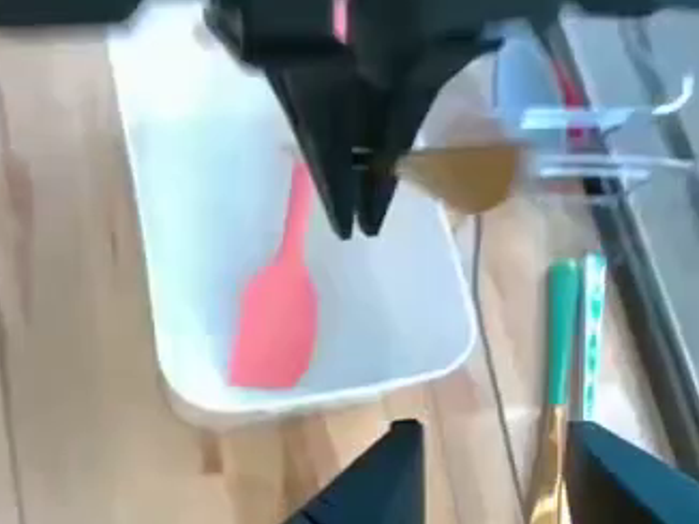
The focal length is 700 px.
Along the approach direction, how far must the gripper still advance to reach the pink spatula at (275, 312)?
Roughly 23.8 centimeters ahead of the tips.
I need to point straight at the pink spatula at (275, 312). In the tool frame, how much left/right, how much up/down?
Move 9.6 centimeters to the left and 5.6 centimeters down.
